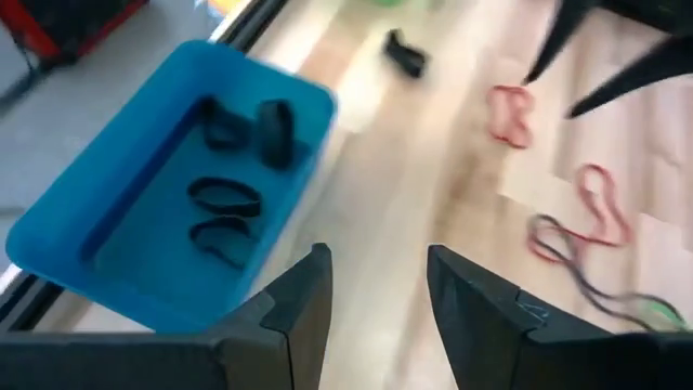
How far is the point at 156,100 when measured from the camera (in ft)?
0.82

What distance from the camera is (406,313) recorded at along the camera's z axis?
261mm

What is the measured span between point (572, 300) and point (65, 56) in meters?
1.64

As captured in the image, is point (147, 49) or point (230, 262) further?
point (147, 49)

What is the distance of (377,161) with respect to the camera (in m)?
0.31

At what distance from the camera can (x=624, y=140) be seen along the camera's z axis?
0.36 m

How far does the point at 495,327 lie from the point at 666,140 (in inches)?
17.06

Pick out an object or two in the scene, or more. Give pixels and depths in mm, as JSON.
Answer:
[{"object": "blue basket", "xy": [164, 218], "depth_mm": 264}]

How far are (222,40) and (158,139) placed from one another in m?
0.12

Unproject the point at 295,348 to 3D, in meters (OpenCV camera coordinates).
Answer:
(-0.010, 0.026, 0.061)

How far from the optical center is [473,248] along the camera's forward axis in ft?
0.95

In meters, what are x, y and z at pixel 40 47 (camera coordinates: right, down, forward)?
(-1.050, -0.514, 1.181)

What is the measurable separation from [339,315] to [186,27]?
1545 mm

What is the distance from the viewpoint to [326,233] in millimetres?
278

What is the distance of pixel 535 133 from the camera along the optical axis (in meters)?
0.34

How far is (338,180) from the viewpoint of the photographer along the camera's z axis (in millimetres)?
298

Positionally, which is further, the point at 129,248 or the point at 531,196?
the point at 531,196
